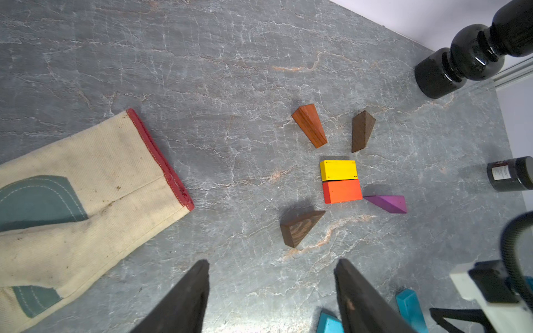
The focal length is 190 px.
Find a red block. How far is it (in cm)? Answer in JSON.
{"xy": [341, 191], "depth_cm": 28.3}
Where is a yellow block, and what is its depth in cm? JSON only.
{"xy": [336, 170], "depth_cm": 28.8}
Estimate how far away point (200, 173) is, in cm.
23.7
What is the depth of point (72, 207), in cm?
18.5
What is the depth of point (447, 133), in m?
0.427
